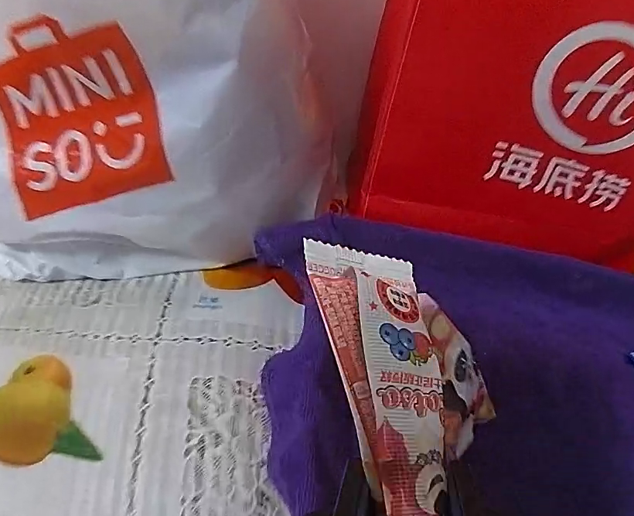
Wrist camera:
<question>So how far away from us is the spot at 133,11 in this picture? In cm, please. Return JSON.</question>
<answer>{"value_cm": 16.1}</answer>
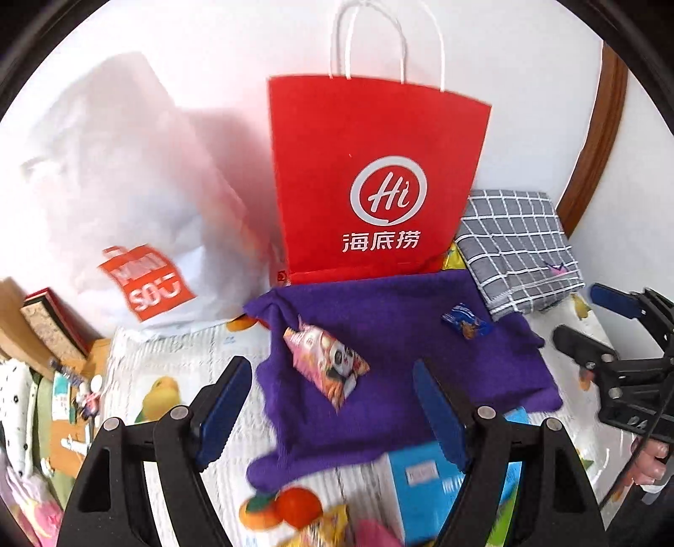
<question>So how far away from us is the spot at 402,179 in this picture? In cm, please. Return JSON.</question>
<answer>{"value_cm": 23.5}</answer>
